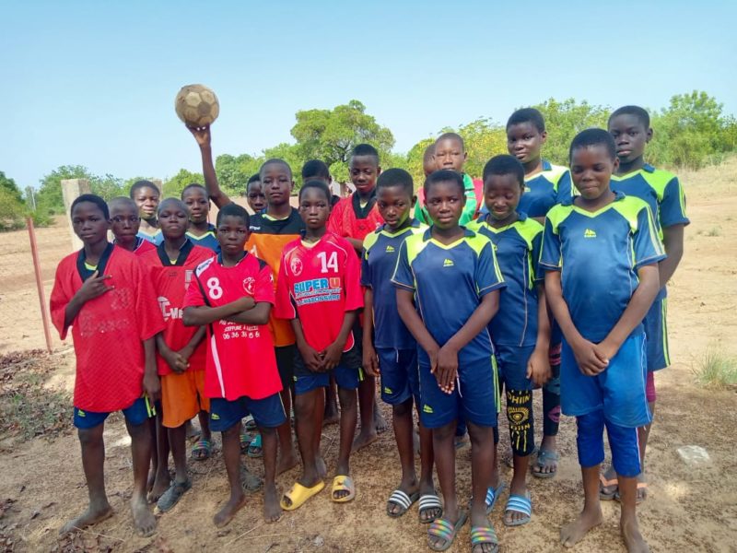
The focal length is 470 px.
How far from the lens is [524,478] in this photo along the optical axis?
2852mm

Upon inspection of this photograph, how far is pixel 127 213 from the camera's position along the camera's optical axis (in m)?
3.21

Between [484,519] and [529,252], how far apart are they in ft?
4.91

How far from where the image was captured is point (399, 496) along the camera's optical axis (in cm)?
295

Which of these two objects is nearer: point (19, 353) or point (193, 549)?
point (193, 549)

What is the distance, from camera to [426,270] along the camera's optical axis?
2.47 m

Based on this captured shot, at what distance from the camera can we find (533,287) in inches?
106

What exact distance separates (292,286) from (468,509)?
175 centimetres

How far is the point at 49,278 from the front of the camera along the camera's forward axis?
12805mm

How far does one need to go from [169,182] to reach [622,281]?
42837 millimetres

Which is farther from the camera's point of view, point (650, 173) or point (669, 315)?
point (669, 315)

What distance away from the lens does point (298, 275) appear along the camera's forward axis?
119 inches

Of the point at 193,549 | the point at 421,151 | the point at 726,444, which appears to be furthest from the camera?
the point at 421,151

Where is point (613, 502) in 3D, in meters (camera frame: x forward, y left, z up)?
(2.85, -1.48, -1.36)

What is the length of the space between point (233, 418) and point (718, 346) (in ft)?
17.4

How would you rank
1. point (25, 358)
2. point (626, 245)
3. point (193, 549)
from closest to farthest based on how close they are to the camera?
point (626, 245), point (193, 549), point (25, 358)

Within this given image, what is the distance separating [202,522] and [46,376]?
3.96 metres

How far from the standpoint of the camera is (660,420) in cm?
383

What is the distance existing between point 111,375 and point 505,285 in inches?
92.5

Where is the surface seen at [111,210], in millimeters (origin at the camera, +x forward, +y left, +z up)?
(3203, 1748, 447)

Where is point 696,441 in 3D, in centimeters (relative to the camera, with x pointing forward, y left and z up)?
(350, -244, -122)

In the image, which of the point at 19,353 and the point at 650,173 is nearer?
the point at 650,173

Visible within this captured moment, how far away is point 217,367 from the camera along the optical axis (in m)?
2.84
